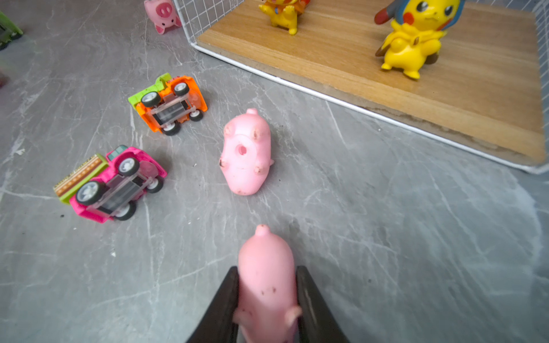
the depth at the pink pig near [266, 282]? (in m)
About 0.081 m from the camera.
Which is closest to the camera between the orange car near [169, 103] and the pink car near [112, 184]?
The pink car sits closer.
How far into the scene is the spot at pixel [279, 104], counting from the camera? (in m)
It's 0.170 m away.
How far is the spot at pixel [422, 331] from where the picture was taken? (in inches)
The camera is 3.6 in from the spot at pixel [422, 331].
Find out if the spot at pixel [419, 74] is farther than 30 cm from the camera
nope
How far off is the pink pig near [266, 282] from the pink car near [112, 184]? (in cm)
Looks like 10.2 cm.
